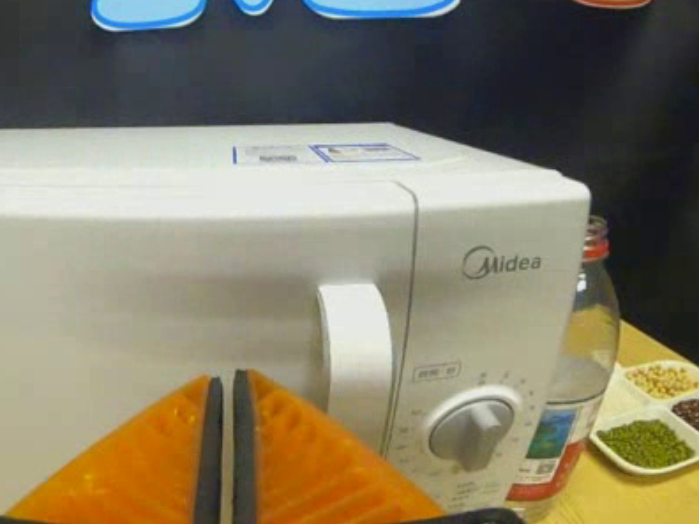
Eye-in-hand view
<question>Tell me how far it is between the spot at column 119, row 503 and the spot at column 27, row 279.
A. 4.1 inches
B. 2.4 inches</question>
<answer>A</answer>
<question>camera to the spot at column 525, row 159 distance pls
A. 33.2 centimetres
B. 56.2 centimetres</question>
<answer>B</answer>
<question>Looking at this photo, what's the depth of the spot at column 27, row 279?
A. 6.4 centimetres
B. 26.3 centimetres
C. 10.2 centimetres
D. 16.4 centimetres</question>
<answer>D</answer>
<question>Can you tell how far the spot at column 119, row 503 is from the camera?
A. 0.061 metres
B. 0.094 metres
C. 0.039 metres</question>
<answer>B</answer>
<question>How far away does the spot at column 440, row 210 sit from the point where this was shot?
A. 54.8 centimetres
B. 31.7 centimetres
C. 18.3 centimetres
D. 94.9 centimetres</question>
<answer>C</answer>
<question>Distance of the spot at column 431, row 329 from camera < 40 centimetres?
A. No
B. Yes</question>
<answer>B</answer>
